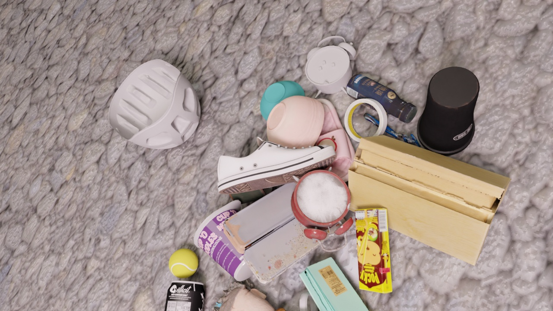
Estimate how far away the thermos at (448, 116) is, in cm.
70.5
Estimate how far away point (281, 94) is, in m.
0.950
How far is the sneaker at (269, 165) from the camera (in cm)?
80.7
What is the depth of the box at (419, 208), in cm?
71.7
